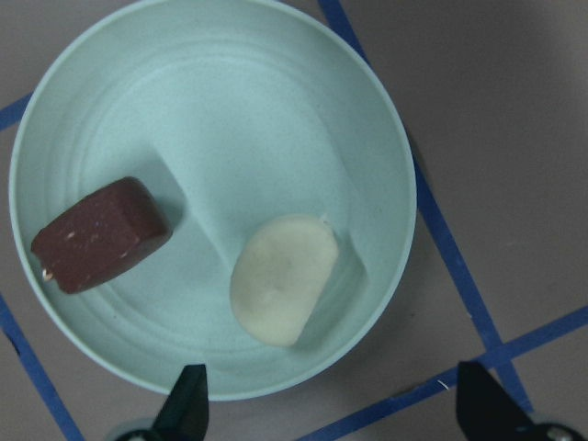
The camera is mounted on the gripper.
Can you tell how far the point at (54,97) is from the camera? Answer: 195 millimeters
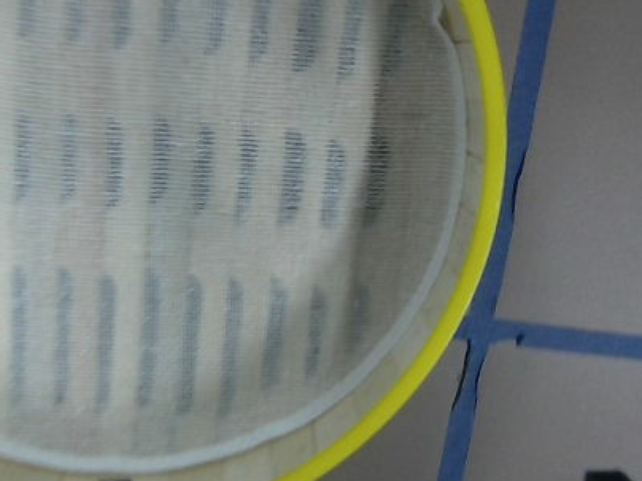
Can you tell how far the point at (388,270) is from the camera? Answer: 261 millimeters
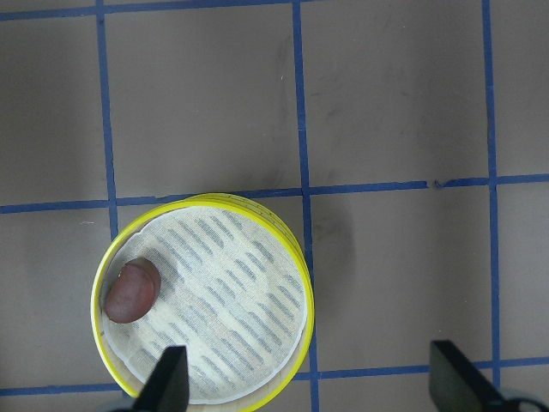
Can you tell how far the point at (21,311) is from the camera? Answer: 509 millimeters
